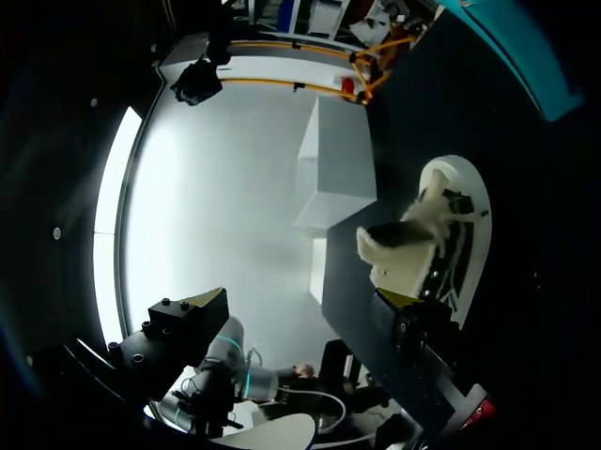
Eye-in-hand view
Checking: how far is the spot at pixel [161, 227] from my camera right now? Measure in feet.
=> 4.7 feet
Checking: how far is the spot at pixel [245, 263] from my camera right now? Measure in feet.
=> 5.0 feet
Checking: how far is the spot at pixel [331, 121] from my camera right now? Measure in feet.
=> 1.5 feet
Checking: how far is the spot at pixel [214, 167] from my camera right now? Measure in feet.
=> 5.2 feet
